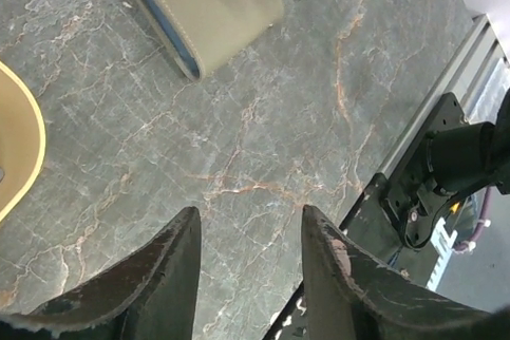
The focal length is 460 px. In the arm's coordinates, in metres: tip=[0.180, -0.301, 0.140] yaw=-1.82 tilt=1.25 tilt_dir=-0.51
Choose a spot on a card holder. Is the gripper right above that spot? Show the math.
Card holder: pixel (209, 0)
Where the gripper would land: (103, 246)
Error right in the picture ≈ 0.046 m
Error up in the picture ≈ 0.158 m
Picture right, in the arm's axes = (cos(yaw), sin(yaw)) = (cos(-1.82), sin(-1.82)) = (-0.247, -0.969)
Picture up, in the arm's axes = (-sin(yaw), cos(yaw)) = (0.969, -0.247)
Move = error right × picture right + error up × picture up = 0.046 × (-0.247, -0.969) + 0.158 × (0.969, -0.247) = (0.142, -0.084) m
New position = tip + move = (0.180, -0.301) + (0.142, -0.084) = (0.322, -0.385) m
Length of the move = √(0.142² + (-0.084)²) = 0.165 m
Lined up (within 0.02 m)? 0.165 ≥ 0.02, so no
